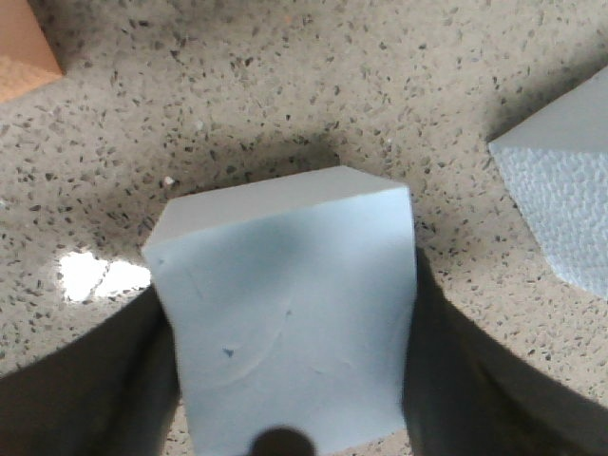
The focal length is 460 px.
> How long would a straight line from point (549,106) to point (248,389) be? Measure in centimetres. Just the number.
13.7
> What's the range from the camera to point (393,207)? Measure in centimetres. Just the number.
10.2
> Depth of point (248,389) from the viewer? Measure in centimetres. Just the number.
10.2
